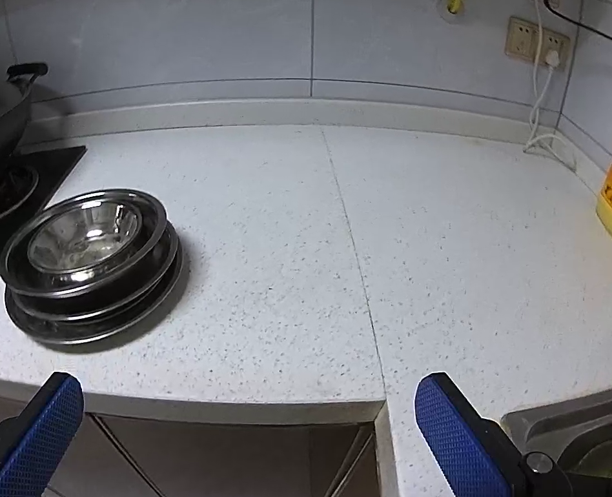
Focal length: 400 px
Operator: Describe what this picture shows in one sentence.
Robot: A speckled white kitchen counter with a stack of shiny metal bowls on the left, part of a stove behind them and a sink at the lower right, seen between two blue-padded gripper fingers.
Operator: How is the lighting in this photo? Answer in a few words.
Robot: Slightly dim and uneven, darker toward the edges.
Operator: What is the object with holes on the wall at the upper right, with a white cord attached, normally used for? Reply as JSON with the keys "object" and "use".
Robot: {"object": "wall power socket", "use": "supplying electricity to plugged-in appliances"}
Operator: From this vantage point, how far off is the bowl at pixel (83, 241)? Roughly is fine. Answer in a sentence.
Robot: In this image, the depth of the bowl at pixel (83, 241) is roughly 39 centimetres.
